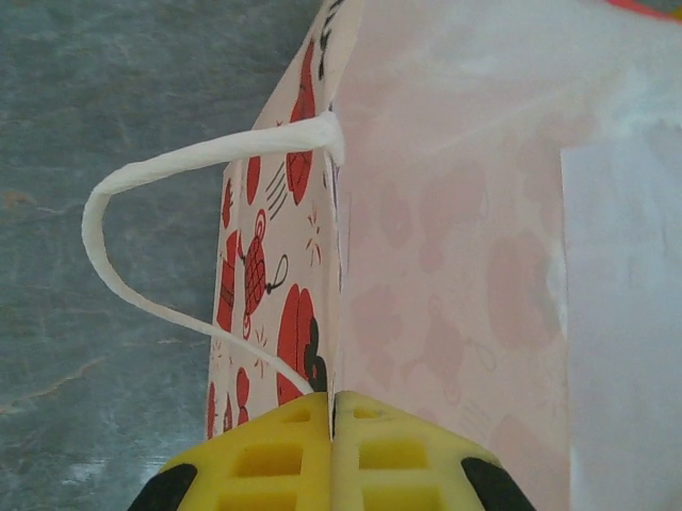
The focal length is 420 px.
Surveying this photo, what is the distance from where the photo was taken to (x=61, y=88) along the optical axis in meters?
0.313

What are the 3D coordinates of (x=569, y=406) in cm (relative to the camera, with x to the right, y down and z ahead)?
(18.5, 11.9, 32.9)

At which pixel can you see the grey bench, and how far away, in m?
[96, 96], 0.320 m

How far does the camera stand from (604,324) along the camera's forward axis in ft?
1.105

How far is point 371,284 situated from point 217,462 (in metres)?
0.260

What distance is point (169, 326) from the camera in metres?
0.324

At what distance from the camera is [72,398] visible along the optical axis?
30.2 centimetres

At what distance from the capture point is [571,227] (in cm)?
33.8

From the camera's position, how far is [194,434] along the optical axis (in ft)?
1.064

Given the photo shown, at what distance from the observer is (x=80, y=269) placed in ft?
1.014

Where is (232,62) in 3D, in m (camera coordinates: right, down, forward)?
(-0.087, -0.164, 0.351)

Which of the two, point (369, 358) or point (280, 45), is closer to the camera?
point (369, 358)

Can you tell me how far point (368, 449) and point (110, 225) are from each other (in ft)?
1.017

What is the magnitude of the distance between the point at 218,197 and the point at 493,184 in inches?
8.78

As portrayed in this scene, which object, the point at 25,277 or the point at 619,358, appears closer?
the point at 25,277

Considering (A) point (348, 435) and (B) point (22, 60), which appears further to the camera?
(B) point (22, 60)

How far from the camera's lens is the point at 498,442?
320 mm

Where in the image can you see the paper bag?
[458, 267]

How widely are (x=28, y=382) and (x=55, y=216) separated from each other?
121 millimetres
